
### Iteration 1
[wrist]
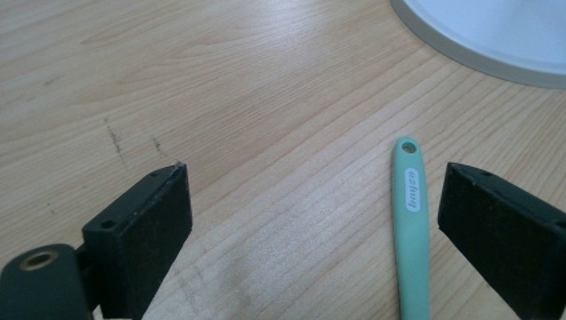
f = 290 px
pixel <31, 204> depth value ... 6 inches.
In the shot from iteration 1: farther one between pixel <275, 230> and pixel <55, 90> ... Pixel <55, 90>.
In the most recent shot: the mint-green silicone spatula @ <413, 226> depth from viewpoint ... 6 inches.

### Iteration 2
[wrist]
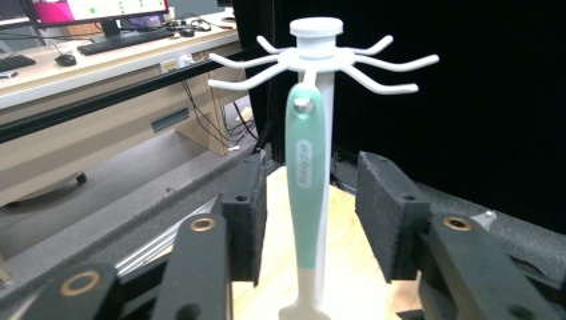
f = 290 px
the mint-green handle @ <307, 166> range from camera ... 5 inches.
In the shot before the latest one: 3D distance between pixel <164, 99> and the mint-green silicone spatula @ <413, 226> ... 7 inches.
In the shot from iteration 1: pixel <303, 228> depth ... 6 inches.
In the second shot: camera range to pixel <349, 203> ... 25 inches.
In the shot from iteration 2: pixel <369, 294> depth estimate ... 19 inches.
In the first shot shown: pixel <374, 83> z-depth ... 8 inches.
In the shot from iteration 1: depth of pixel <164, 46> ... 9 inches.
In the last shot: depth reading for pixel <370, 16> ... 47 inches.
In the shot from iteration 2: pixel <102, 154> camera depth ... 53 inches.
